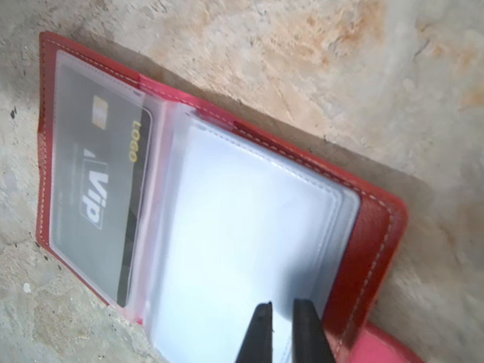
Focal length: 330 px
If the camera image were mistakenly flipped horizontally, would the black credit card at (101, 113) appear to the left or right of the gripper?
right
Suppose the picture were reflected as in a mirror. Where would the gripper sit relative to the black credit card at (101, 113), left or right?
left
